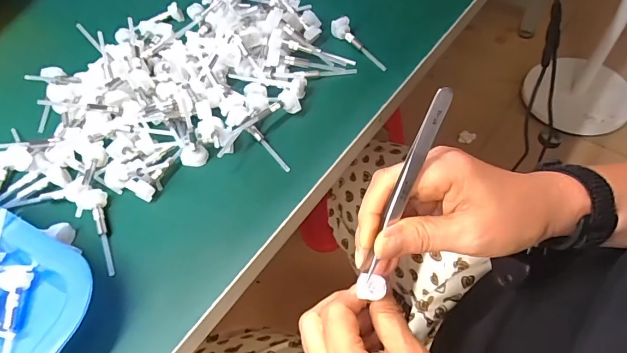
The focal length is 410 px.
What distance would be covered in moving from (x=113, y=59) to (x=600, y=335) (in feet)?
1.307

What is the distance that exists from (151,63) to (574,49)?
155.7 cm

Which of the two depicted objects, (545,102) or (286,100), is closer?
(286,100)

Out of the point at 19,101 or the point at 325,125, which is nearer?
the point at 325,125

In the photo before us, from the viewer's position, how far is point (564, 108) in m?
1.055

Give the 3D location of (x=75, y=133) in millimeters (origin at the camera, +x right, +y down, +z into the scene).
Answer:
(-188, -34, 333)

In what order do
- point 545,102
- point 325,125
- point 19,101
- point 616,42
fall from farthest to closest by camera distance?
point 616,42
point 545,102
point 19,101
point 325,125

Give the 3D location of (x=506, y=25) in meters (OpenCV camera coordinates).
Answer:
(0.602, -0.472, 1.231)

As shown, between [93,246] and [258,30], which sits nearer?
[93,246]

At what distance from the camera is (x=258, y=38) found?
1.148 ft

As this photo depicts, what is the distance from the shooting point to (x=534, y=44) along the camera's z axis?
4.156ft

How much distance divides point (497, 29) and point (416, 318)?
1111 mm

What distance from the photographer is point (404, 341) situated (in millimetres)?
249

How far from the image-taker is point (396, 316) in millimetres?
263

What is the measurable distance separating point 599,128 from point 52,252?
4.069 ft

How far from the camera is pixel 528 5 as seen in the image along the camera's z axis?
1.201 metres

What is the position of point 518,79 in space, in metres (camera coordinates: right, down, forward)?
(0.650, -0.307, 1.253)

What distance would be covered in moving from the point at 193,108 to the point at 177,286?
0.136 meters

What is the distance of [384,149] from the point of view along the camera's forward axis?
23.79 inches

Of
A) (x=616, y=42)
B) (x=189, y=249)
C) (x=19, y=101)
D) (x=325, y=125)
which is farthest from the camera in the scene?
(x=616, y=42)

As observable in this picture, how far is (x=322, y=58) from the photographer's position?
351mm

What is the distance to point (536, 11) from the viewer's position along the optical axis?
1218 millimetres

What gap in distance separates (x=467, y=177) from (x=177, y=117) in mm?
222
